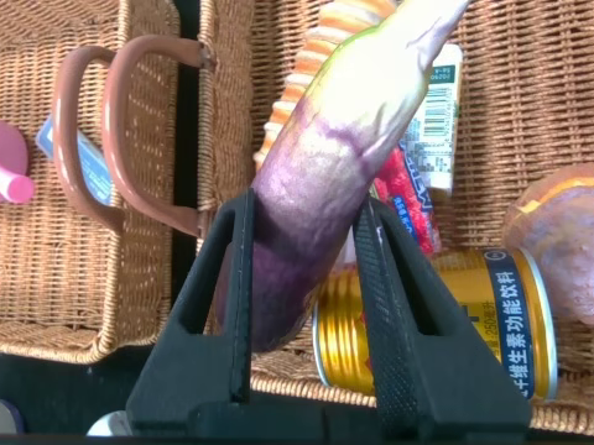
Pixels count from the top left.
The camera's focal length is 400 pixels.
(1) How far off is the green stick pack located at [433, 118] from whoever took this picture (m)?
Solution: 0.226 m
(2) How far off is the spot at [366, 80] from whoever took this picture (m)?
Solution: 0.099 m
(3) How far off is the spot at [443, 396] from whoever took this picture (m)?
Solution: 0.071 m
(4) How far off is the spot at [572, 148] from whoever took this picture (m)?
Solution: 0.243 m
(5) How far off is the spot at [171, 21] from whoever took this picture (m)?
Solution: 0.330 m
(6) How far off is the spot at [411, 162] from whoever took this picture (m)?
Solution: 0.220 m
